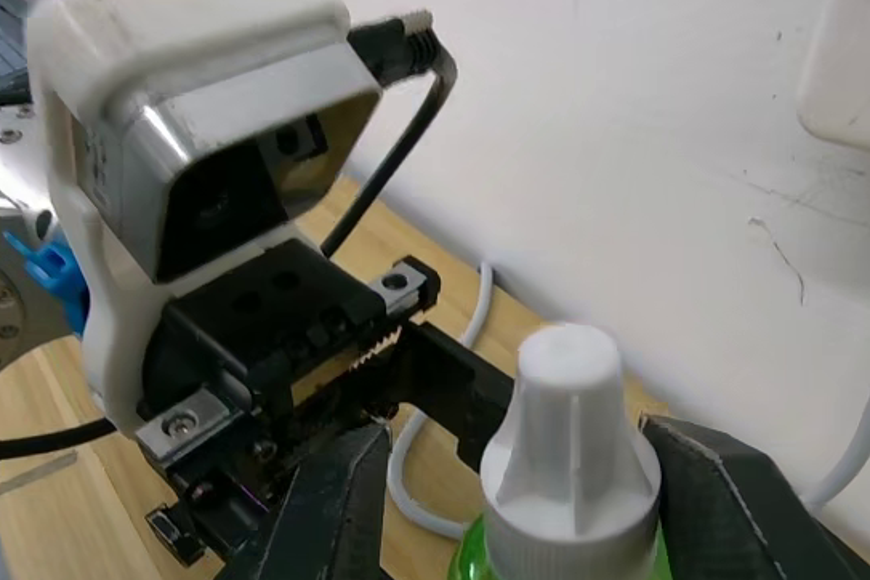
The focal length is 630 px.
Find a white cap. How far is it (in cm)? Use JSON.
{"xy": [571, 476], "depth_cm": 8.5}
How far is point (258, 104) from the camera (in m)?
0.089
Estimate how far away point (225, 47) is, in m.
0.087
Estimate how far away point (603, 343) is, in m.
0.081
